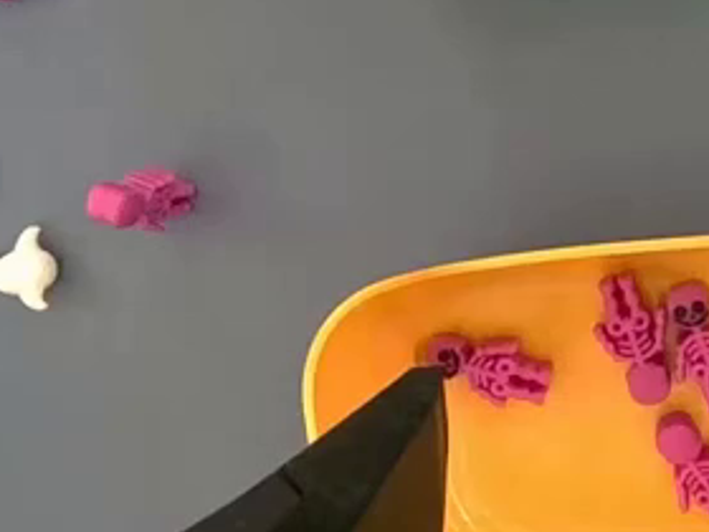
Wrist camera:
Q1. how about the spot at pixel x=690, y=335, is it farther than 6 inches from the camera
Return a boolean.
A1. True

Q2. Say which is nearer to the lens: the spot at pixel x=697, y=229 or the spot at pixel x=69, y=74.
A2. The spot at pixel x=697, y=229.

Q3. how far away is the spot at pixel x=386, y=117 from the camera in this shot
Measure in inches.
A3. About 9.0 inches.

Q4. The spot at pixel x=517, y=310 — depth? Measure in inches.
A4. About 8.7 inches.

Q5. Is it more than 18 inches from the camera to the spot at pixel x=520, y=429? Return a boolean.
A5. False

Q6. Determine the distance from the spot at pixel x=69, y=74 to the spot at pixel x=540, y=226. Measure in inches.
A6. About 5.9 inches.

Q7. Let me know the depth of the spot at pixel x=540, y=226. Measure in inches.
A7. About 8.6 inches.

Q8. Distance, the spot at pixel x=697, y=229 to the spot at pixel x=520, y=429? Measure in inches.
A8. About 2.9 inches.

